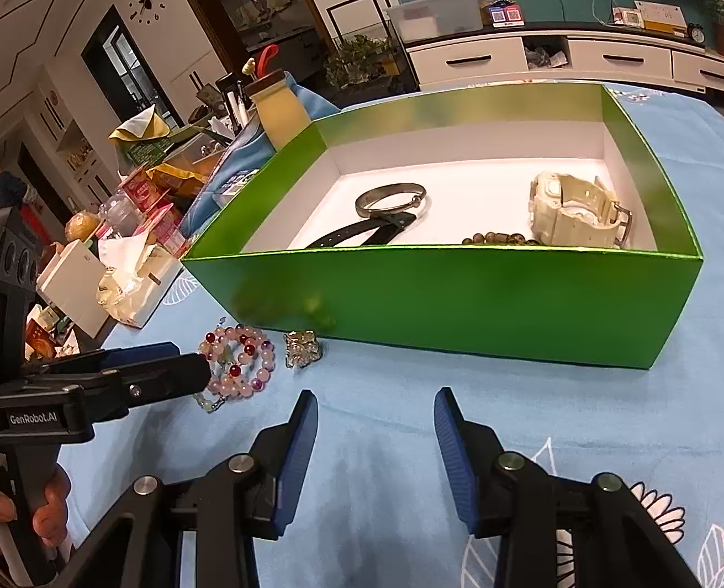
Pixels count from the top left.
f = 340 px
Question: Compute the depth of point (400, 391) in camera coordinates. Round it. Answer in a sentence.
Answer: The camera is separated from point (400, 391) by 17 centimeters.

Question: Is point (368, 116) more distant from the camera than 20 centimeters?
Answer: Yes.

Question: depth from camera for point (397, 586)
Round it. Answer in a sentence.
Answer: The z-distance from the camera to point (397, 586) is 10 centimeters.

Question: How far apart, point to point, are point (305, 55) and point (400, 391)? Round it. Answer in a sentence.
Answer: A string stretched from point (305, 55) to point (400, 391) would measure 392 centimeters.

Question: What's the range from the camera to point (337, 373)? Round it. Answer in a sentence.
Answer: Relative to the camera, point (337, 373) sits at a depth of 19 centimeters.

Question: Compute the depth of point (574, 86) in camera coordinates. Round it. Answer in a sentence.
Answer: Relative to the camera, point (574, 86) sits at a depth of 19 centimeters.

